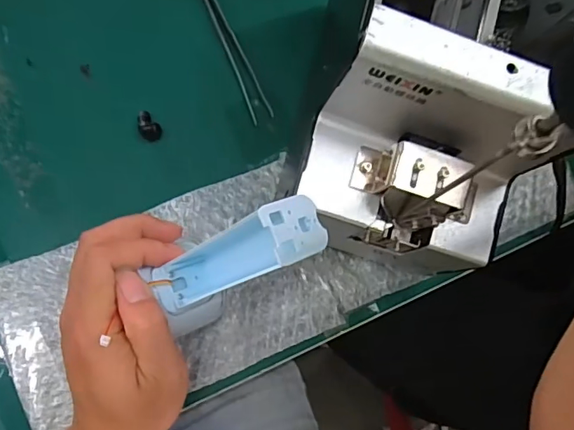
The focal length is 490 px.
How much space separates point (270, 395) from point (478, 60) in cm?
36.0

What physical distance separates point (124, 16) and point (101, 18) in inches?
0.62

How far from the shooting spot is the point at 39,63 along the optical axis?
339 millimetres

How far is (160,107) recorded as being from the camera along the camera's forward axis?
0.355m

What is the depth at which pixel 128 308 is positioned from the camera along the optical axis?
23.6 centimetres

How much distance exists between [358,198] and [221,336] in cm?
12.7

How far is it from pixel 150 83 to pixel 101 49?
4.0cm

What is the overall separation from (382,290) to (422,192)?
0.368 feet

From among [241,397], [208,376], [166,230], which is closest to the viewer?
[166,230]

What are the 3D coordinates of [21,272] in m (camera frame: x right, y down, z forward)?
(-0.172, 0.038, 0.303)

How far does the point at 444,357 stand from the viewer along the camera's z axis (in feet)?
2.524

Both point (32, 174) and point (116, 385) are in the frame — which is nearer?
point (116, 385)

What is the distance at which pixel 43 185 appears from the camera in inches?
12.68

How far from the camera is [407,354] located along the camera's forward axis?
2.637 ft

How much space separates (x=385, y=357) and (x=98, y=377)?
665 mm

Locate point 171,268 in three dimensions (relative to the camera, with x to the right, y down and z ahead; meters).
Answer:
(-0.063, 0.030, 0.261)

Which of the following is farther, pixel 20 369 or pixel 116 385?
pixel 20 369

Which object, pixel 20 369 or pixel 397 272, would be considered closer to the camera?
pixel 20 369

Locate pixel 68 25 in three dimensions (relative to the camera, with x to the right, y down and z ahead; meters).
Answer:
(-0.152, -0.128, 0.349)

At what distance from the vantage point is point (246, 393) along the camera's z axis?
46.5 cm

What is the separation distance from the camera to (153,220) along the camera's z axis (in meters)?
0.279

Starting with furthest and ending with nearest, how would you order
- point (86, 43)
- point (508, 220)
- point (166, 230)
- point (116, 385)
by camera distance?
point (508, 220) → point (86, 43) → point (166, 230) → point (116, 385)

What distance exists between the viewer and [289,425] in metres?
0.471
